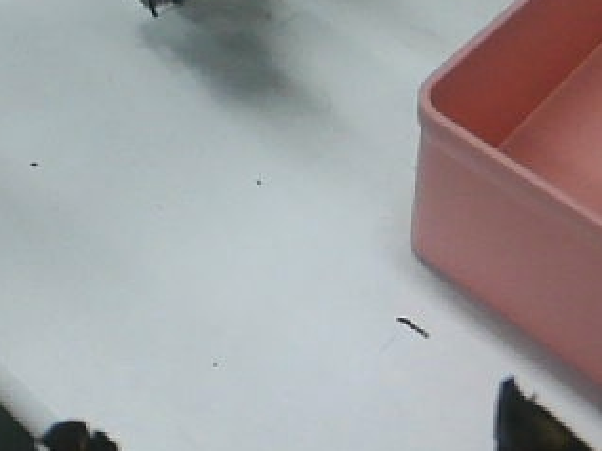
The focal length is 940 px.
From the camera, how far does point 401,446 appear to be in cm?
37.7

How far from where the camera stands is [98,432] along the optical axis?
35.9cm

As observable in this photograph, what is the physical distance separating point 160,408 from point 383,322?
0.336 ft

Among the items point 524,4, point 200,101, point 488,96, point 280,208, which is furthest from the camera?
point 200,101

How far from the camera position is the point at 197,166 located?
449mm

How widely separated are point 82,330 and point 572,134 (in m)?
0.253

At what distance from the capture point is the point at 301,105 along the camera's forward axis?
47.5cm

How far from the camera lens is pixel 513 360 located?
0.401 m

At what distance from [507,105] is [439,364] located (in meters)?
0.125

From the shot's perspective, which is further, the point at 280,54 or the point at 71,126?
the point at 280,54

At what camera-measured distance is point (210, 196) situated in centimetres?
44.0

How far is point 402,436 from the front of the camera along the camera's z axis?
379 millimetres

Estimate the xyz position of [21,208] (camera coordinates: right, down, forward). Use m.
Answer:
(-0.128, -0.008, 0.429)

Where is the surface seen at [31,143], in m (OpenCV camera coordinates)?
(-0.130, -0.039, 0.450)

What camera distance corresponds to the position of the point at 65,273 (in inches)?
16.19

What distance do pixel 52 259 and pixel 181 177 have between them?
0.072m

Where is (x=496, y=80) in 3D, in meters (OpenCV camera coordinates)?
(0.083, -0.061, 0.401)

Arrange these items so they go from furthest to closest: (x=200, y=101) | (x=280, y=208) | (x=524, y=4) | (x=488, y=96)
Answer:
(x=200, y=101)
(x=280, y=208)
(x=488, y=96)
(x=524, y=4)

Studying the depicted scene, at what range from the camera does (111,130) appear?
1.503 ft

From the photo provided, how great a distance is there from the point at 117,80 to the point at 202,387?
0.575 feet

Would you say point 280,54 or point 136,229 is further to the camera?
point 280,54

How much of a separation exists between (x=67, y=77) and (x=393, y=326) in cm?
21.0

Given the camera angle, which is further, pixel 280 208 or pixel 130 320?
pixel 280 208
